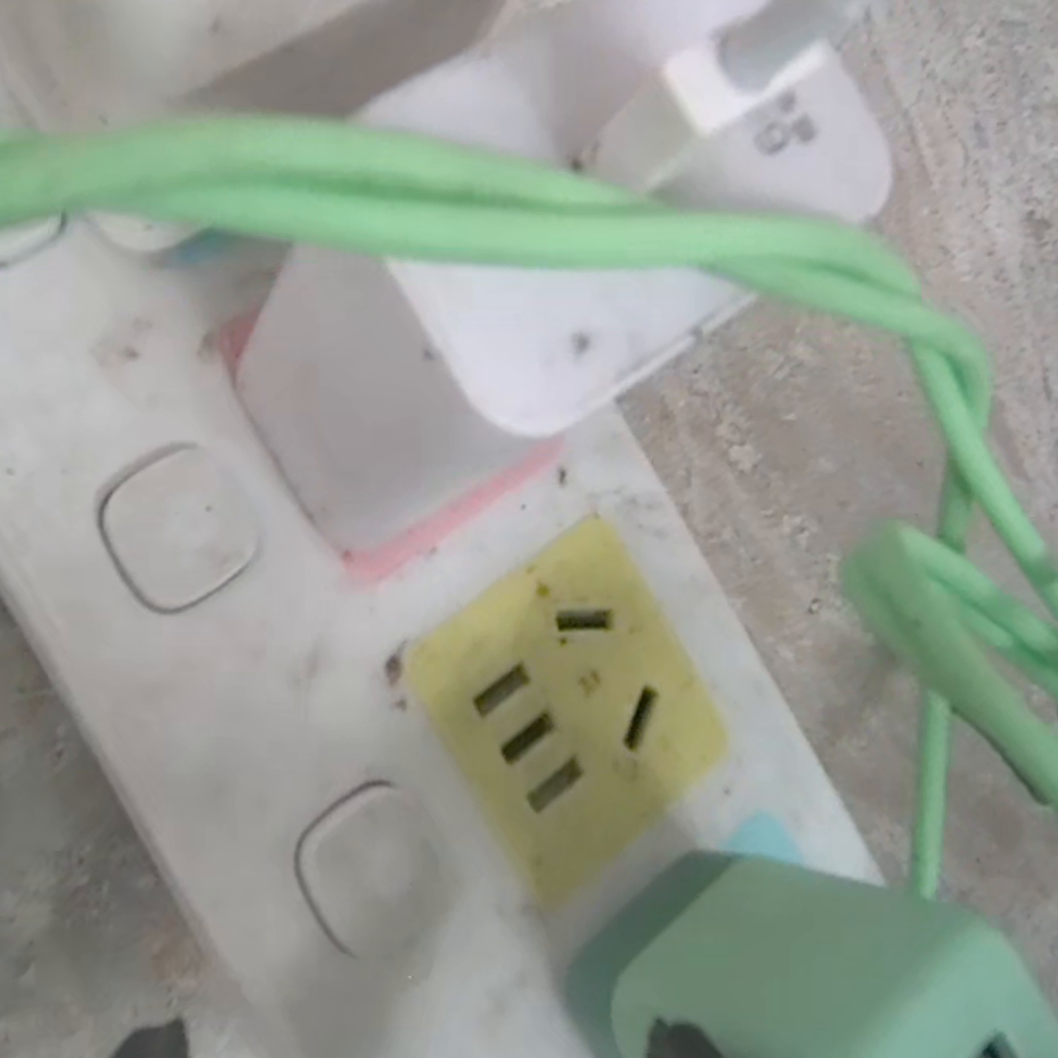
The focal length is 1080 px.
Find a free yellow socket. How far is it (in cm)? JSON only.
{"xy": [573, 712], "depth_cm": 13.5}
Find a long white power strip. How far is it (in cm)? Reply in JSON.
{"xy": [220, 652], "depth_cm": 12.2}
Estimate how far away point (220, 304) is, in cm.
13.0
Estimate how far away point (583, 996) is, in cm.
12.6
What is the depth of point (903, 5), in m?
0.225
